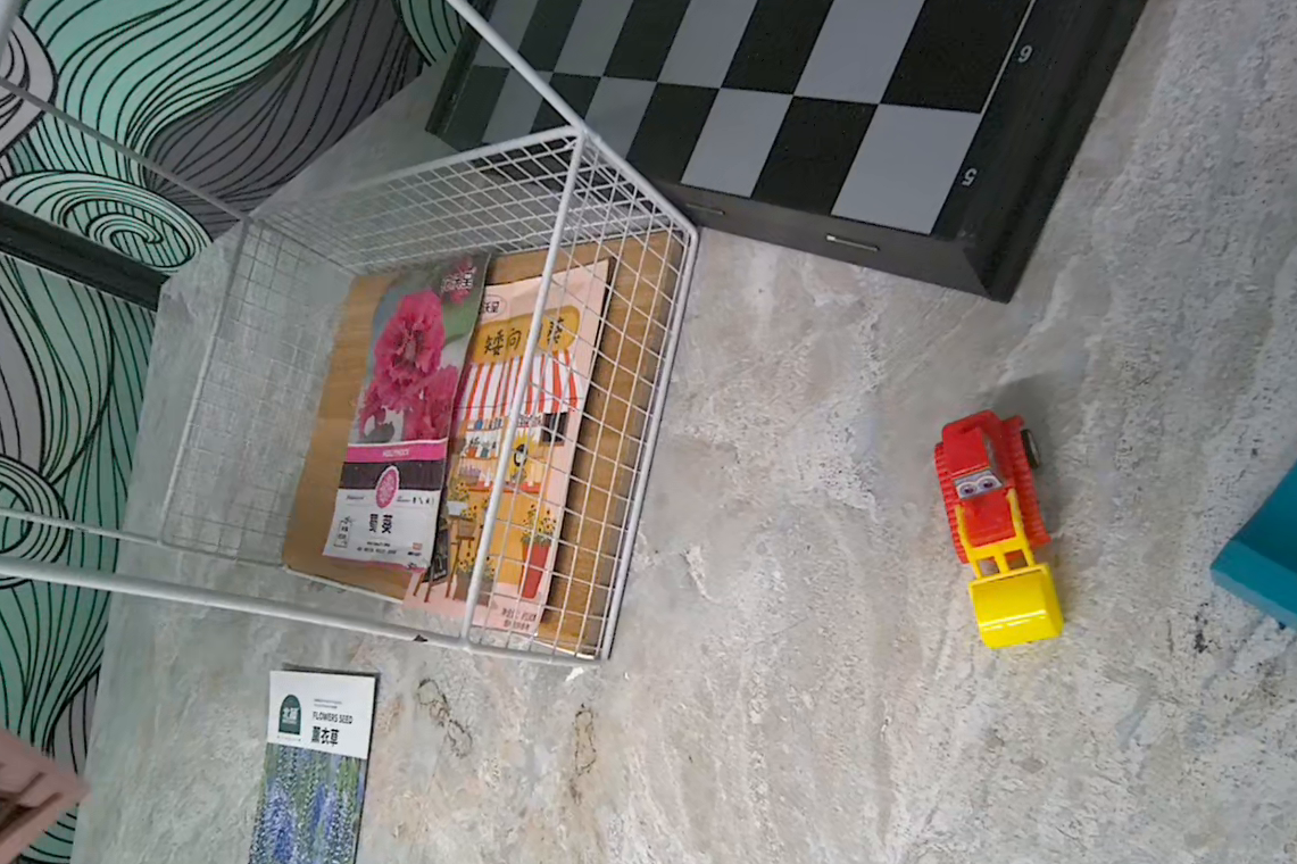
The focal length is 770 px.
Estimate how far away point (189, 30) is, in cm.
56.2
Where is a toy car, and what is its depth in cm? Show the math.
Position in the image: (982, 454)
Edge pixels: (954, 539), (1042, 519)
Span in the image = sqrt((1042 - 954)**2 + (539 - 519)**2) = 90 px
True span ~ 2.8 cm
Distance = focal length * true span / span in the image = 770 * 2.8 / 90 = 24.0 cm
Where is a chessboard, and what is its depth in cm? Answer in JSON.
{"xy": [838, 42], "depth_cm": 29.6}
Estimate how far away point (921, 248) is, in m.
0.276
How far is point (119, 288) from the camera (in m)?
0.758
